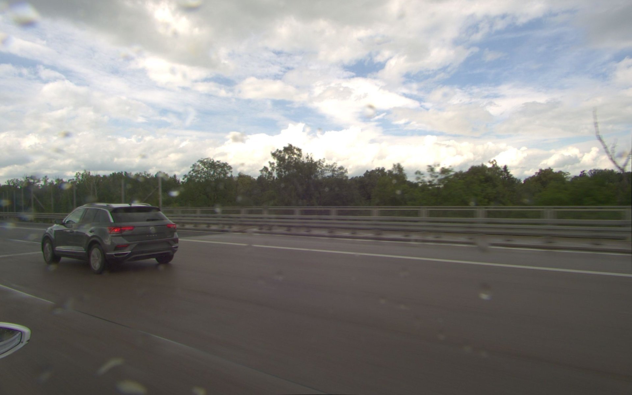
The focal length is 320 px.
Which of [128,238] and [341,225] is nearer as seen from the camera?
[128,238]

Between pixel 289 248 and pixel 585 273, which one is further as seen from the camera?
pixel 289 248

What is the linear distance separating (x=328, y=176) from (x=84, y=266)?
67.6 m

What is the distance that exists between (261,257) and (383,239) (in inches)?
264

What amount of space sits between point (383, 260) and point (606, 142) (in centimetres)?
3840

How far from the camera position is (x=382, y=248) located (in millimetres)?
11328

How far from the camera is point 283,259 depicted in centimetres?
903

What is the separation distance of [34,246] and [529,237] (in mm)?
19156

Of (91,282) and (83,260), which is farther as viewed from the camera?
(83,260)

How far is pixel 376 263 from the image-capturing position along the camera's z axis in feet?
27.2

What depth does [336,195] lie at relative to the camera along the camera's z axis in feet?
223

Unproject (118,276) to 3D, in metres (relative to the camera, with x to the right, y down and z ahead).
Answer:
(-4.07, 1.44, 6.67)

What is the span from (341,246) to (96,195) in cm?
3291

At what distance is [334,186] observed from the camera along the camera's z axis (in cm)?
6724

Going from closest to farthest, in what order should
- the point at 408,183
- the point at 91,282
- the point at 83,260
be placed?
the point at 91,282
the point at 83,260
the point at 408,183

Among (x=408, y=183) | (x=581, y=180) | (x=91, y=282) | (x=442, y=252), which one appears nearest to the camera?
(x=91, y=282)

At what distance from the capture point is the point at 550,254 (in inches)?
395

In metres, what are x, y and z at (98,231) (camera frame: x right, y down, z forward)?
(-4.81, 0.60, 7.15)

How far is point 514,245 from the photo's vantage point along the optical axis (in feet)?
38.9

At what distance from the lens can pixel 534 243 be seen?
11.9 m

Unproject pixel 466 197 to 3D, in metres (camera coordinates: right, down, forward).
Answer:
(16.77, -0.59, 36.08)

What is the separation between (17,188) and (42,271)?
5929cm

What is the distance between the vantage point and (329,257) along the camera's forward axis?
9.43 m
